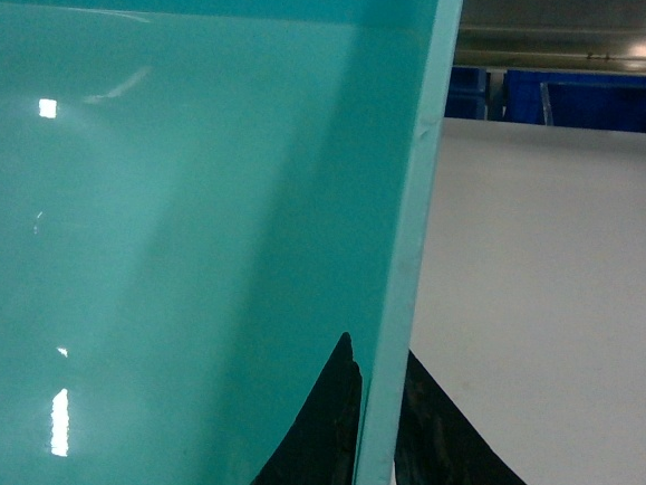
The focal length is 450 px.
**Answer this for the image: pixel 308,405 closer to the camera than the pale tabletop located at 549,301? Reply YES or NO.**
YES

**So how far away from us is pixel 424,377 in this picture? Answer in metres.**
Somewhere near 0.080 metres.

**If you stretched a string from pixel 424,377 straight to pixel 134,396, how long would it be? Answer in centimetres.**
About 12.3 centimetres.

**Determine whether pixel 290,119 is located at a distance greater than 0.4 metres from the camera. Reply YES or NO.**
NO

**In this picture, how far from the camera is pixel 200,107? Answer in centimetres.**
It's roughly 18.6 centimetres from the lens.

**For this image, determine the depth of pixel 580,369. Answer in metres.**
That's 0.302 metres.

